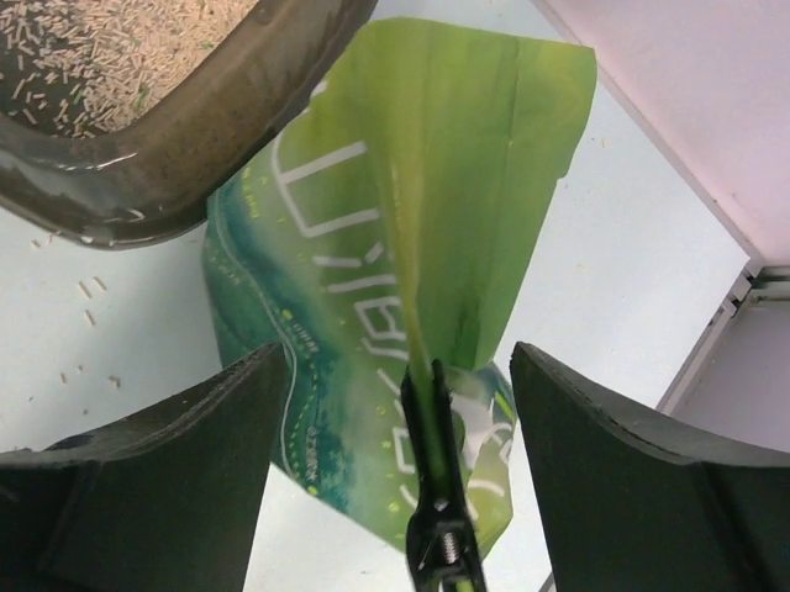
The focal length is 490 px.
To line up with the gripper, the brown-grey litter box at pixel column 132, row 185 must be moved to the right in this image.
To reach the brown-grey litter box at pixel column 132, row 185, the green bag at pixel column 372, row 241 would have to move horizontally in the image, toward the left.
